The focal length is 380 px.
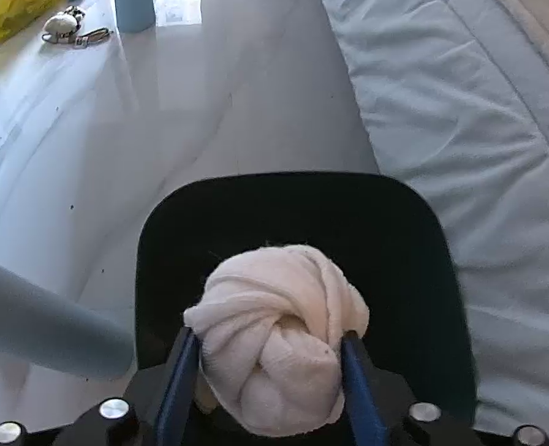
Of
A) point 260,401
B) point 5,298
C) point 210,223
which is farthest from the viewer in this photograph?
point 210,223

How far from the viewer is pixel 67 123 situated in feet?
1.891

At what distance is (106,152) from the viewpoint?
56.5 cm

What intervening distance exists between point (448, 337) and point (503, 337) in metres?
0.057

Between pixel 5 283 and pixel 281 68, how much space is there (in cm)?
63.5

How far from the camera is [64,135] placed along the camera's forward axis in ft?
1.857

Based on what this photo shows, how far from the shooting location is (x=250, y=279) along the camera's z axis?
0.344 ft

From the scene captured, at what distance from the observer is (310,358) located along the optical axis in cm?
9.8

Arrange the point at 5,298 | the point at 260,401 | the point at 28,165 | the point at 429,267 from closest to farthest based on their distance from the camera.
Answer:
1. the point at 260,401
2. the point at 5,298
3. the point at 429,267
4. the point at 28,165

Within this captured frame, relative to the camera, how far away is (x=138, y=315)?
0.210 m

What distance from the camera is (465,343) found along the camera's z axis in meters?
0.237

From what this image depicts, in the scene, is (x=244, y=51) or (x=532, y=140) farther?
(x=244, y=51)

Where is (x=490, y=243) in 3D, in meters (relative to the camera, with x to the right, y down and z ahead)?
(0.147, 0.012, 0.227)

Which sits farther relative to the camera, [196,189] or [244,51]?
[244,51]

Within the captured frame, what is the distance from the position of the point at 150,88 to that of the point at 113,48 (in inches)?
6.18

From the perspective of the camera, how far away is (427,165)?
0.296 m

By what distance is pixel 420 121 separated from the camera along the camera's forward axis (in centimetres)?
30.3

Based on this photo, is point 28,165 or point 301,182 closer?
point 301,182

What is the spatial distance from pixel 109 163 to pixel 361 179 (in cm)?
43.7

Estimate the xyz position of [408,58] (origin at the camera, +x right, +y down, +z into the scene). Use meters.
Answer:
(0.125, -0.155, 0.313)

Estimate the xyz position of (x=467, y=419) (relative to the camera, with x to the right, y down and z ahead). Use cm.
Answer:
(13.8, 13.7, 21.5)

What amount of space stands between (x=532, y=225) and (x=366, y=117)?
249 mm

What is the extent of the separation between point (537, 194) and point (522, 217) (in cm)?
1.8
